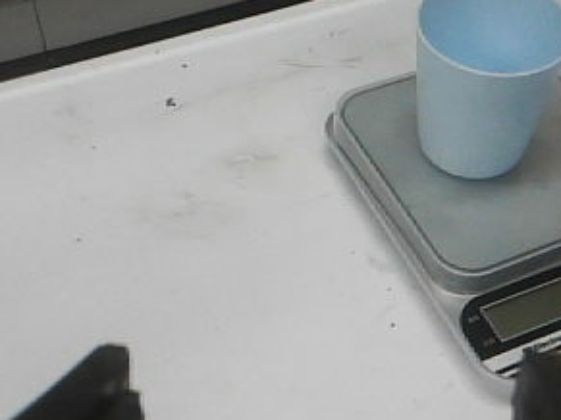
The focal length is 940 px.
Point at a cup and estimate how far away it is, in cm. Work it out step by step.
Pixel: (490, 33)
Edges: (417, 78), (556, 78)
Size in the image = 556 - 417 = 139 px
Actual size ≈ 6.6 cm
Distance = focal length * actual size / size in the image = 940 * 6.6 / 139 = 44.6 cm
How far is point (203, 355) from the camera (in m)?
0.459
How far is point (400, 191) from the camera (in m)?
0.486
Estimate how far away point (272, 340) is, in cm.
46.6
